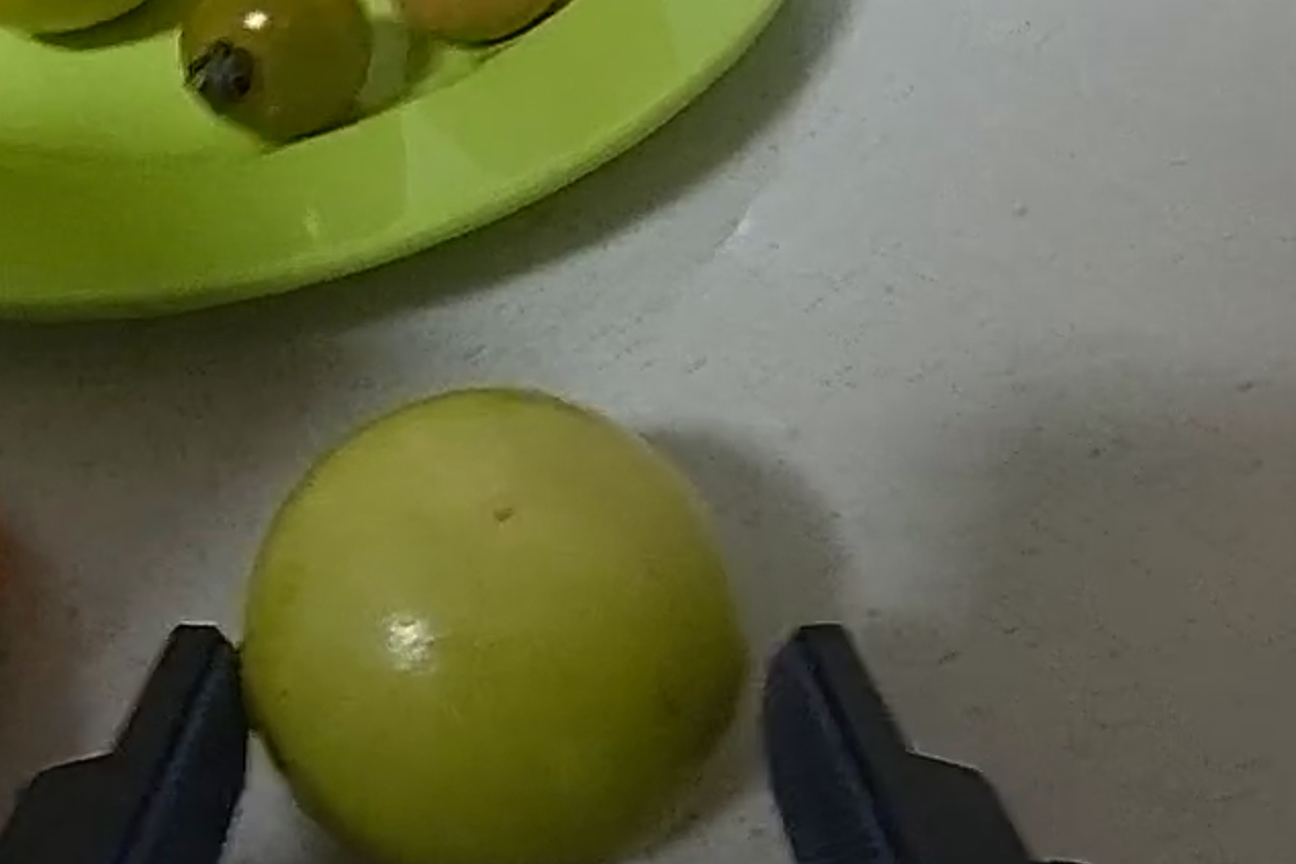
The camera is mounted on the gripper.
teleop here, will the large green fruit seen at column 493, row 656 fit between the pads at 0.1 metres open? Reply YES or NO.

YES

